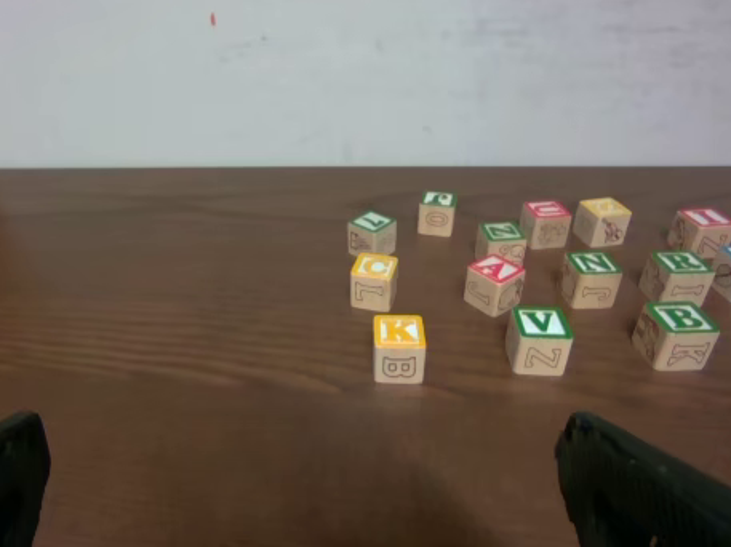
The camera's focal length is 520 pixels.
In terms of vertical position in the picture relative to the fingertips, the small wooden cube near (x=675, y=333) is further up.
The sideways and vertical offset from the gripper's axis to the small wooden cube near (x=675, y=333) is 22.0 cm right and 9.9 cm down.
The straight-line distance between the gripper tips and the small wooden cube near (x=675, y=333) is 30.1 cm.
